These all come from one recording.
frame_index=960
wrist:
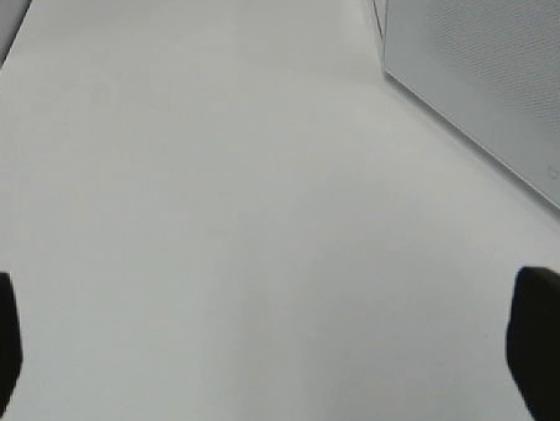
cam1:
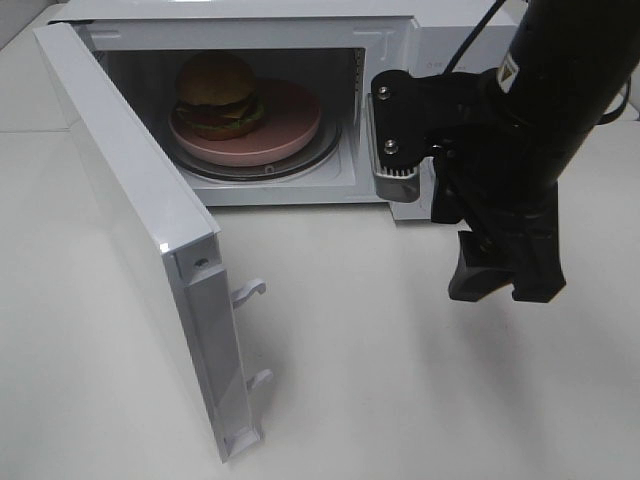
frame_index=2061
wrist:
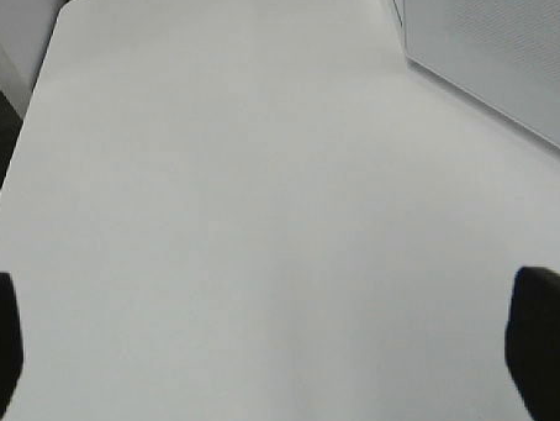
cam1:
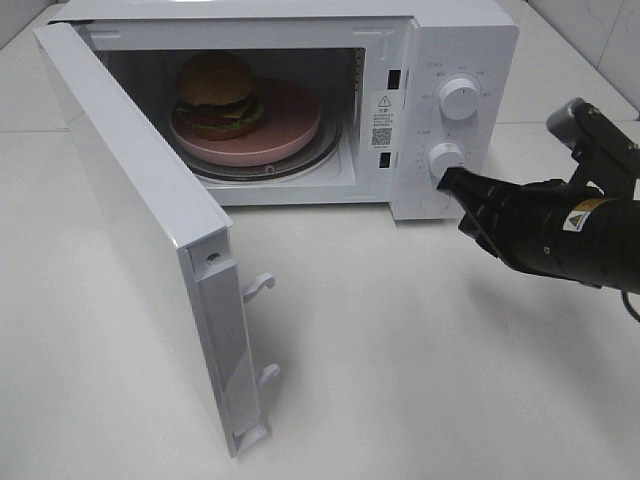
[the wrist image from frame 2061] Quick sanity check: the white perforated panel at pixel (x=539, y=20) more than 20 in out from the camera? no
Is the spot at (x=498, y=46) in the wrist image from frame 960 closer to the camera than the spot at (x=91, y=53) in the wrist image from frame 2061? yes
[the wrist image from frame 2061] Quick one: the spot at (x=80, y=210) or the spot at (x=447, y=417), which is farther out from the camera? spot at (x=80, y=210)
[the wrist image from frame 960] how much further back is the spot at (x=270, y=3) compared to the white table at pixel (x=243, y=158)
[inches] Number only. 4.9
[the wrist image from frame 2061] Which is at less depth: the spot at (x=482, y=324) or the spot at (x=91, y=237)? spot at (x=482, y=324)
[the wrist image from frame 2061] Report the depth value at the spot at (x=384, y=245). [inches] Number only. 17.1
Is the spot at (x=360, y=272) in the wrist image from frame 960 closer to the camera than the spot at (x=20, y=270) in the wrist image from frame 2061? yes
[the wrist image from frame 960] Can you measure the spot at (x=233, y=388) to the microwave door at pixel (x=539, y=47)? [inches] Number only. 10.7
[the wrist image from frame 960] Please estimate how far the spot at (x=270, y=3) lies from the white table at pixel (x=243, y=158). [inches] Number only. 8.3
